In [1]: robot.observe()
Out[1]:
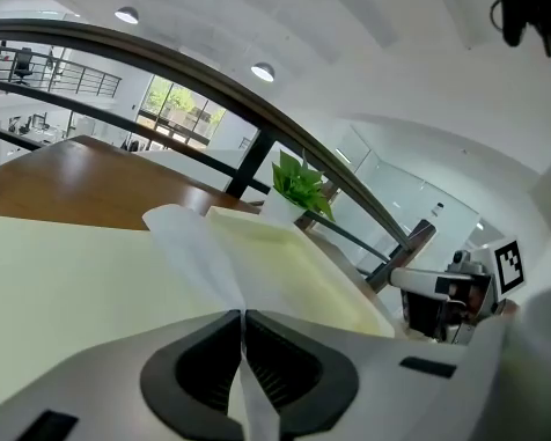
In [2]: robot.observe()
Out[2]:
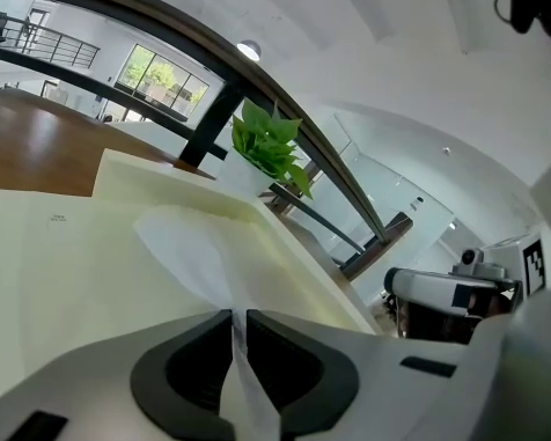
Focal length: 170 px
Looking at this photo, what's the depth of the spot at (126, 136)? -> 0.26 m
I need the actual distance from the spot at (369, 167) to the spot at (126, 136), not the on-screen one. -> 4.52 m
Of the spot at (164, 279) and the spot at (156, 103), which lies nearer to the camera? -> the spot at (164, 279)
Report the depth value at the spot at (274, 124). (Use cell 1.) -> 0.49 m
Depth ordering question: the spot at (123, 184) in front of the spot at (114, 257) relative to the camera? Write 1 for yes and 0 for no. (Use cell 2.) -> 0
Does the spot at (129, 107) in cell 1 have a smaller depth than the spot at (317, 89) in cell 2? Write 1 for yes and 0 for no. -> 0
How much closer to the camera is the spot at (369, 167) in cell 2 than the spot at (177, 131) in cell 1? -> 0.96 m
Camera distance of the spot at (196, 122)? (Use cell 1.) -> 4.89 m
